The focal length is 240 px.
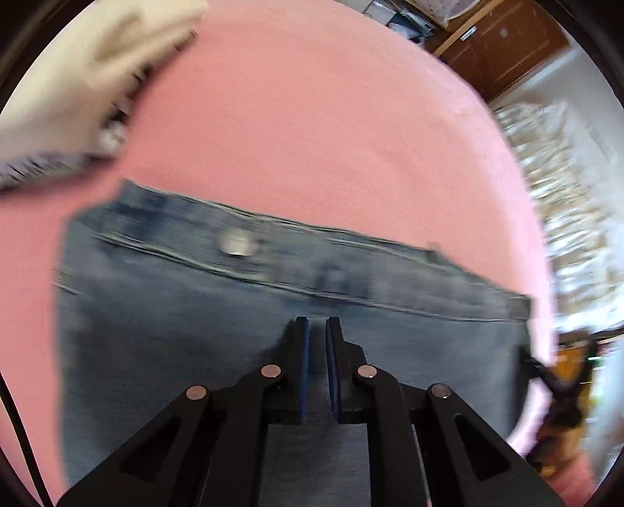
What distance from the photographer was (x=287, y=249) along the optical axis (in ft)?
0.374

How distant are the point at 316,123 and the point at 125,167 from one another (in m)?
0.145

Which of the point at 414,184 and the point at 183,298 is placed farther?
the point at 414,184

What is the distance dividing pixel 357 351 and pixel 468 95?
937 mm

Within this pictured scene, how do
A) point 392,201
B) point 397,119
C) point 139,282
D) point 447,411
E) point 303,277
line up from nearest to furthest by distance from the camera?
point 447,411
point 139,282
point 303,277
point 392,201
point 397,119

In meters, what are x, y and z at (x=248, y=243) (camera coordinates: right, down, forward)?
(-0.029, -0.009, 0.107)

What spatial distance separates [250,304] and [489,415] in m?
0.254

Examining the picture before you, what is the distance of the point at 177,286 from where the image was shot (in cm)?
9.1

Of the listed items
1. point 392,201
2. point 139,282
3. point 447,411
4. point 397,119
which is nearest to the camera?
point 447,411

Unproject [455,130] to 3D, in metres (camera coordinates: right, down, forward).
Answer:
(0.243, -0.223, 0.298)

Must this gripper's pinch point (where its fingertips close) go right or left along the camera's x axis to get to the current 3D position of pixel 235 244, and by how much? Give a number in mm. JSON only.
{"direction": "left", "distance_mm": 34}

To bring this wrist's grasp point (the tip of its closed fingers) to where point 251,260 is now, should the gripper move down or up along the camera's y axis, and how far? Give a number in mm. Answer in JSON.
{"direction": "up", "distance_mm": 36}

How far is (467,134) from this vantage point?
1.047 feet

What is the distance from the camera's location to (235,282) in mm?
101

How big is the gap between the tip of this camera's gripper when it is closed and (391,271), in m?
0.056

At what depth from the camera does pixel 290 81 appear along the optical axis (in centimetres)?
17.5

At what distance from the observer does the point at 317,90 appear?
0.184 metres

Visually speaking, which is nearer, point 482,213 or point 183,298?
point 183,298

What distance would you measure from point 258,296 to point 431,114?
359 mm

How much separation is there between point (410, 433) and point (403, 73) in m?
0.487

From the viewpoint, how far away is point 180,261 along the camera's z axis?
94 mm

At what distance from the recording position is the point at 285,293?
0.109m

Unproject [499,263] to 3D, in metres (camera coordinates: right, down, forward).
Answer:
(0.227, 0.000, 0.221)

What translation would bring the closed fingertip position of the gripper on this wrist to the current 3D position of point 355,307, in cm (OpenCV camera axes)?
(2.3, -1.2, -1.1)

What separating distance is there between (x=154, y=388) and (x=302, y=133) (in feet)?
0.597

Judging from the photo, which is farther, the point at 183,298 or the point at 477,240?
the point at 477,240

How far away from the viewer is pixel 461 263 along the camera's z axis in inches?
7.31
